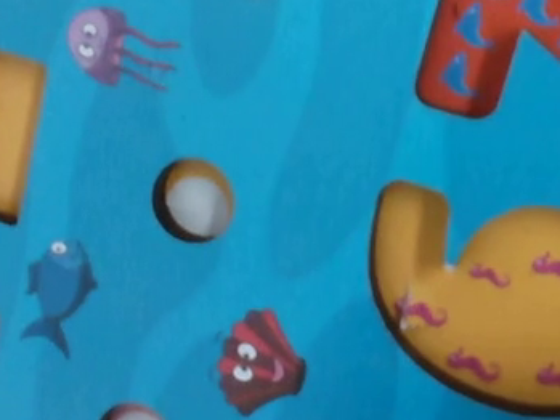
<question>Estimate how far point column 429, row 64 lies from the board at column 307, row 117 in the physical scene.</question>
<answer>18 mm.</answer>
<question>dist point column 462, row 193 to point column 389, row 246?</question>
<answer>13 mm.</answer>
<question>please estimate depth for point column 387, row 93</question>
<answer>127 mm.</answer>
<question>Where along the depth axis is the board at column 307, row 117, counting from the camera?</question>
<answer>131 mm.</answer>
